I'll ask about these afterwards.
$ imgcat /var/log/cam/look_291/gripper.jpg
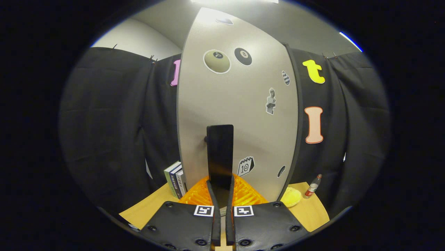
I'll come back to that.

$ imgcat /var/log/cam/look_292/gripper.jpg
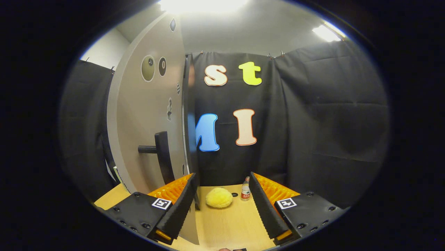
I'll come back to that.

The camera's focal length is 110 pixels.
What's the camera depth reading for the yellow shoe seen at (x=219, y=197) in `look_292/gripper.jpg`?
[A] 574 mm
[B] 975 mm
[A]
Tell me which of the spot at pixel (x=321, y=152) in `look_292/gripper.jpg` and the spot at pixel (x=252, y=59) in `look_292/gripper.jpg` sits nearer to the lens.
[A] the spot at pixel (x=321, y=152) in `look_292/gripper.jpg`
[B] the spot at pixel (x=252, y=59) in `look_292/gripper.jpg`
[A]
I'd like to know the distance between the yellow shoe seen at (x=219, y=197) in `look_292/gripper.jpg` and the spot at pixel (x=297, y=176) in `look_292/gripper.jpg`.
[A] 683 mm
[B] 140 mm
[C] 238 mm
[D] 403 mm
[A]
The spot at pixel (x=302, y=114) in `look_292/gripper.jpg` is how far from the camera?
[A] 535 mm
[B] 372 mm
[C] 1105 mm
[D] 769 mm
[D]
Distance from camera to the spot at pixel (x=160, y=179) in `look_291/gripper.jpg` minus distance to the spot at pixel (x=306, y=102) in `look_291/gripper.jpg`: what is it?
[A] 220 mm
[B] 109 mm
[A]
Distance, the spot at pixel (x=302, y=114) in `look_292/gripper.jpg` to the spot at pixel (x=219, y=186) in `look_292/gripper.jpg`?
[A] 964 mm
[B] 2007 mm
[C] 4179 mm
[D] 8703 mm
[A]
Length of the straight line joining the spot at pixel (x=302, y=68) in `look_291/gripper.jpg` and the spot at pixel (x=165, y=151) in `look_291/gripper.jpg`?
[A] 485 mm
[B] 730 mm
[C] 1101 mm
[B]
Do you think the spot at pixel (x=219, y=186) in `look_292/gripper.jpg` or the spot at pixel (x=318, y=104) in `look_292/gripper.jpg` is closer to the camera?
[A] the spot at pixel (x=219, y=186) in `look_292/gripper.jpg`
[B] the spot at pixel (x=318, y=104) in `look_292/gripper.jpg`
[B]
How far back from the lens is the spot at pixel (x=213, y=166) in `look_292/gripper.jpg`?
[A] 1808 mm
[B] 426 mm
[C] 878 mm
[C]
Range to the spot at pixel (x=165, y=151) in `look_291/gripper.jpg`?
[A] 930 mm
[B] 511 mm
[B]
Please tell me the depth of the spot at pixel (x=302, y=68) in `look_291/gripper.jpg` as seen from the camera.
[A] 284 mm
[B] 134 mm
[A]
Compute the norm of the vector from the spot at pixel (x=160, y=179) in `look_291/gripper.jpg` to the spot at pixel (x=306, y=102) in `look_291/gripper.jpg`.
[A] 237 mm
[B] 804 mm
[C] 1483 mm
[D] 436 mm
[B]
